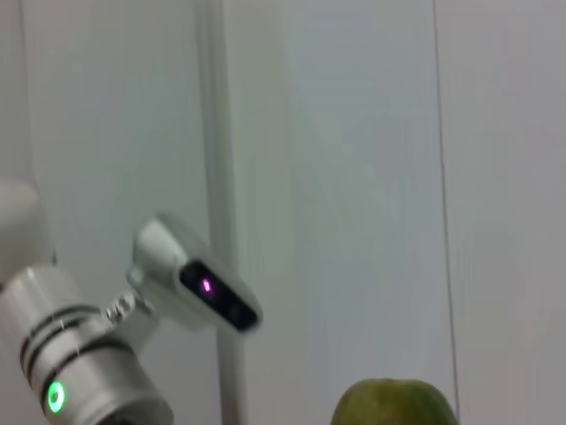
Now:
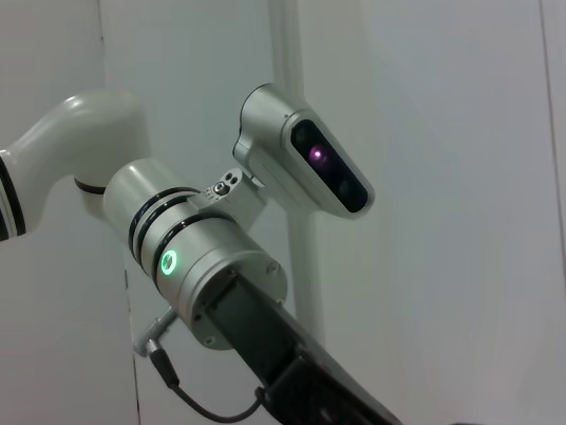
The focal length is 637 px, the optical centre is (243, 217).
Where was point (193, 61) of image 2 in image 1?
[119, 84]
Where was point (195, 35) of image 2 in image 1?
[122, 58]
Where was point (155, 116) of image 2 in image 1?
[78, 138]
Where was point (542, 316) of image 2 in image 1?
[431, 384]
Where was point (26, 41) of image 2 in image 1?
out of view
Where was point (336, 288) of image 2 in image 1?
hidden
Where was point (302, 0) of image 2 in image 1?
[228, 34]
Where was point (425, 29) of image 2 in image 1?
[337, 93]
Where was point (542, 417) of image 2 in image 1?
out of view
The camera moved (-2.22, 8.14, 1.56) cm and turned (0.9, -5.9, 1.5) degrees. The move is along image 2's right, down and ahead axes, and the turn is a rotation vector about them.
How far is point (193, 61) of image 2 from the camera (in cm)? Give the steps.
Match in image 1: (119, 84)
Lens distortion: small
Without the rotation = (119, 84) rotated by (-0.9, 5.9, -1.5) degrees = (183, 99)
Parallax in y = 99 - 61 = 38 px
Pixels from centre = 99 - 217 = -118 px
Depth = (focal length · move down - pixels from centre · move ahead) / parallax = (637 · 8.14 - (-118) · 1.56) / 38 = (5185.18 - (-184.08)) / 38 = 5369.26 / 38 = 141.3 cm
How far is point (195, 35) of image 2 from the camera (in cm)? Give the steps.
Match in image 1: (122, 58)
Lens distortion: small
Without the rotation = (122, 58) rotated by (-0.9, 5.9, -1.5) degrees = (185, 73)
Parallax in y = 73 - 35 = 38 px
Pixels from centre = 73 - 217 = -144 px
Depth = (focal length · move down - pixels from centre · move ahead) / parallax = (637 · 8.14 - (-144) · 1.56) / 38 = (5185.18 - (-224.64)) / 38 = 5409.82 / 38 = 142.4 cm
